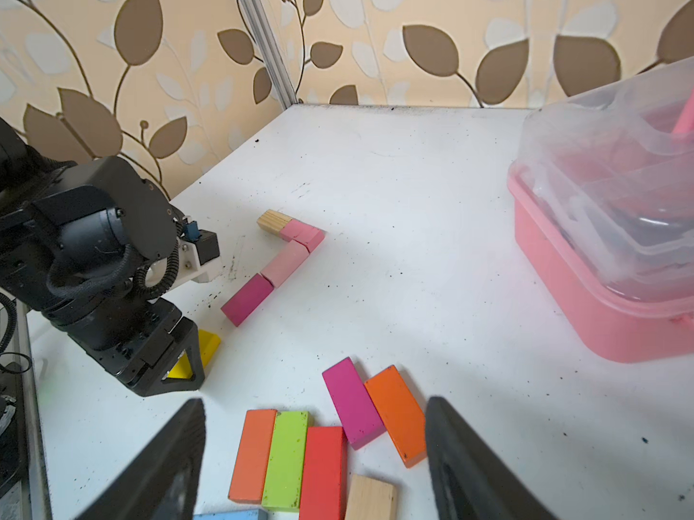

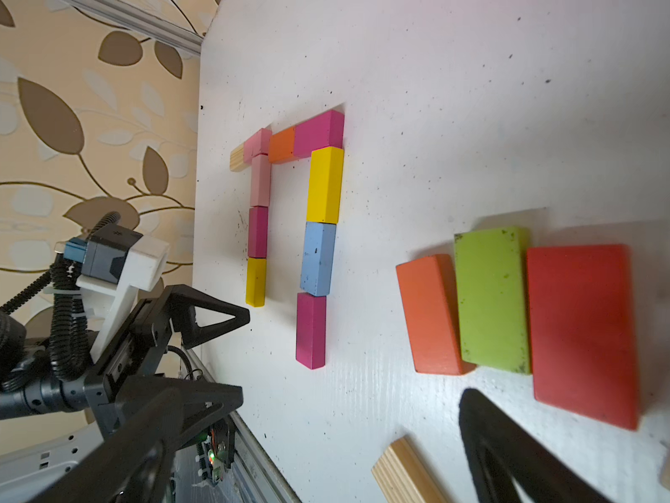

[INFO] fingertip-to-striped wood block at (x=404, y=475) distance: 12.0 centimeters
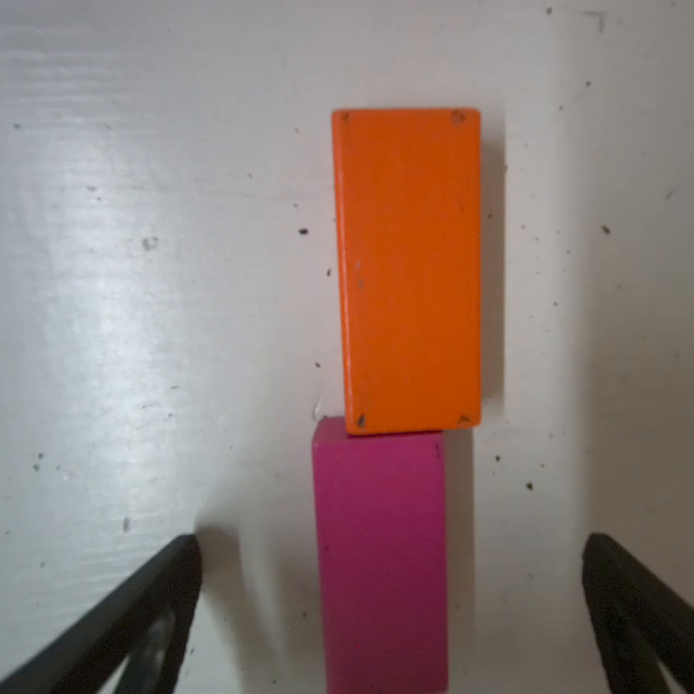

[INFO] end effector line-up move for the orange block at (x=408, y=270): right 0.4 centimeters / up 6.4 centimeters
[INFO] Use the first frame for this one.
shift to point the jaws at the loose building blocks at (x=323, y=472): right 0.8 centimeters / down 16.1 centimeters
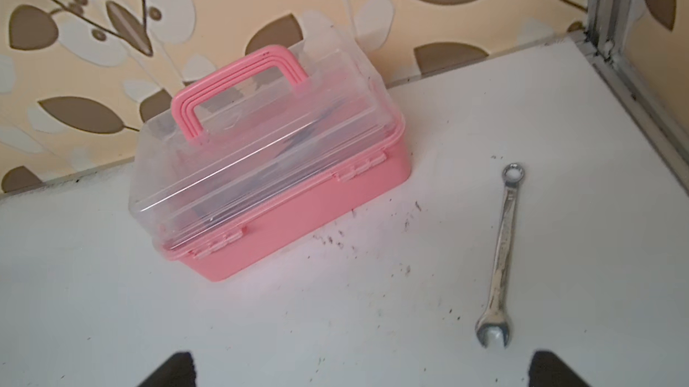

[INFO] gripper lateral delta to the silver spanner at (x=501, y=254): right 12.6 centimeters
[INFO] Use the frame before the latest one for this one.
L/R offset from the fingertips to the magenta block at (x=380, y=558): left 0.2 centimeters
